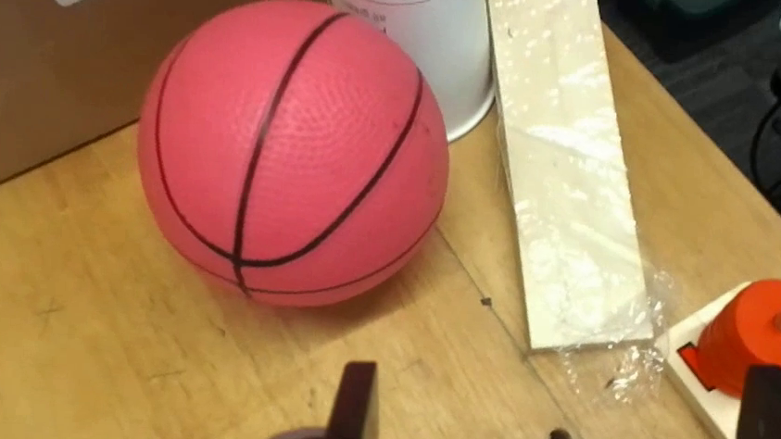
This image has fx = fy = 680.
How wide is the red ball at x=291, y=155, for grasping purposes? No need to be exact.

0.11 meters

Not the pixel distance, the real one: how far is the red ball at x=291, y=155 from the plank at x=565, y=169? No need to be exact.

0.14 meters

